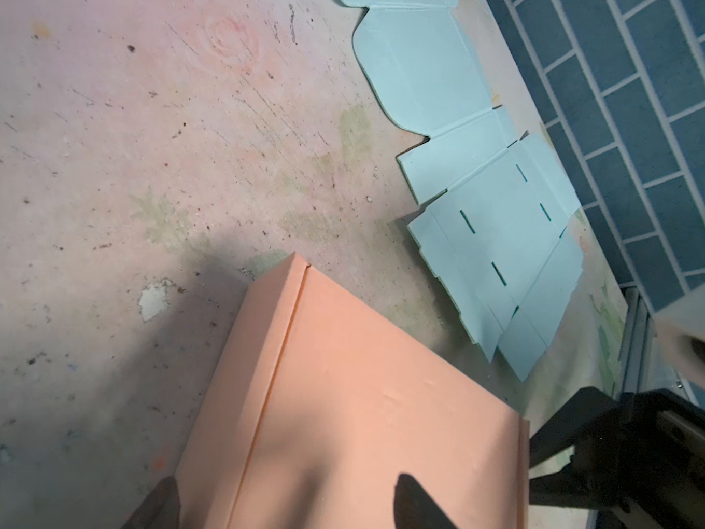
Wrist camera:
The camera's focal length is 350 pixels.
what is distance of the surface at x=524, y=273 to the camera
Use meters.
~0.34m
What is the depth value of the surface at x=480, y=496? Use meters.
~0.15m
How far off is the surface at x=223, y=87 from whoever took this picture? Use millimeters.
~175mm
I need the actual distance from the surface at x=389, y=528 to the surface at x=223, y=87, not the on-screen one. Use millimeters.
~194mm
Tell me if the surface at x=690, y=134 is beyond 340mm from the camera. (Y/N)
Y
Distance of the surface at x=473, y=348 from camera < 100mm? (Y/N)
N
